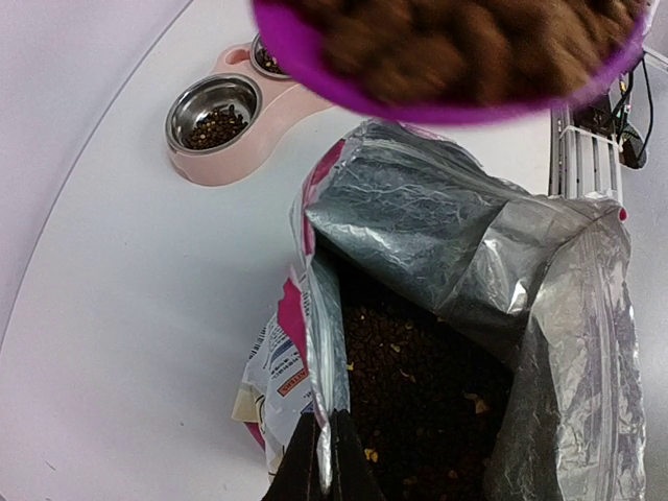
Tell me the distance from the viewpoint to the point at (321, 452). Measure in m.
0.070m.
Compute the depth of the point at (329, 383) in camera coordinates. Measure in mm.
84mm.
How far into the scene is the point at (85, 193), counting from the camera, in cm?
46.8cm.
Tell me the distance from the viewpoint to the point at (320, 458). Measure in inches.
2.7in.
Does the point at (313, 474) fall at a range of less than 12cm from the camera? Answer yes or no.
Yes.
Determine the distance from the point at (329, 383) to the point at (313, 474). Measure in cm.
2.3cm.
